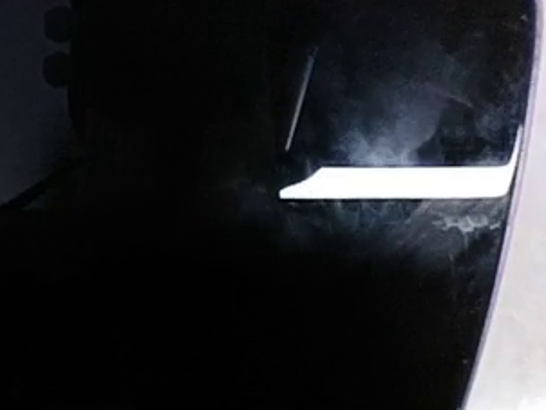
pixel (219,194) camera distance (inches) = 3
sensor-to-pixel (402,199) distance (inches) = 3
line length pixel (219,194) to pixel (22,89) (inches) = 1
